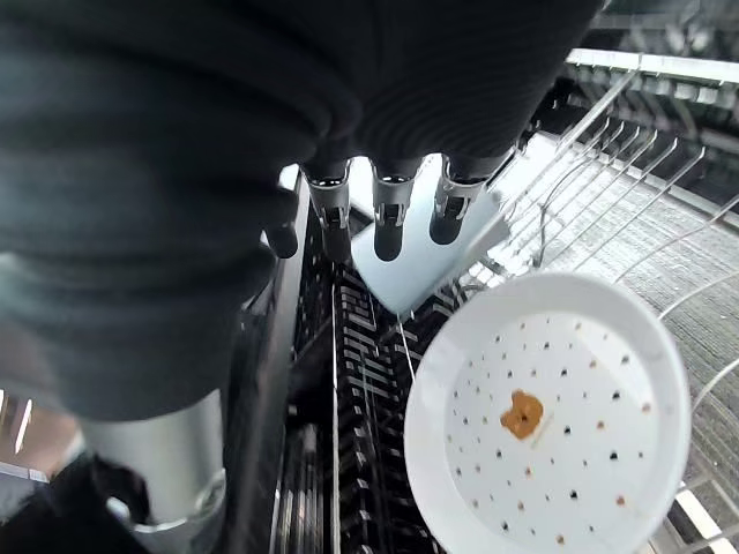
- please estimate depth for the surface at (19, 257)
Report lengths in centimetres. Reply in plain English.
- Roughly 5.0 cm from the viewpoint.
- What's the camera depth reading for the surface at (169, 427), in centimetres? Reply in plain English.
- 7.4 cm.
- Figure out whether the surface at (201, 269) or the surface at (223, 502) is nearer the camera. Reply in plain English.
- Should be the surface at (201, 269).
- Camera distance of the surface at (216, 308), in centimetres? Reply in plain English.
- Approximately 6.6 cm.
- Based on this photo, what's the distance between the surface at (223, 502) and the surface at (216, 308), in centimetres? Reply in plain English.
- Straight line: 6.9 cm.
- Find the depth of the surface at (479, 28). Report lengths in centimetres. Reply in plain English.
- Depth: 5.5 cm.
